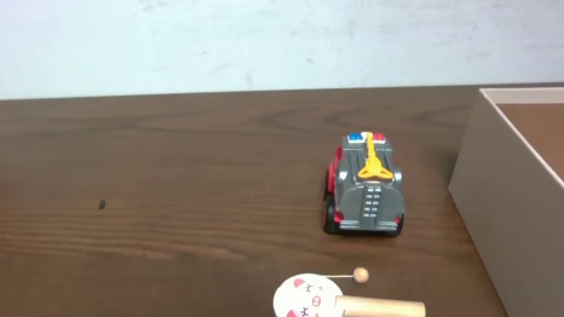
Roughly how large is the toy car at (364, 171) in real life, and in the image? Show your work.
Actual size ≈ 8.6 cm
Edge pixels: (364, 131), (364, 231)
Apparent size = 231 − 131 = 100 px
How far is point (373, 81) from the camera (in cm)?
58.7
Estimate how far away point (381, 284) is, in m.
0.299
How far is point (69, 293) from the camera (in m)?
0.316
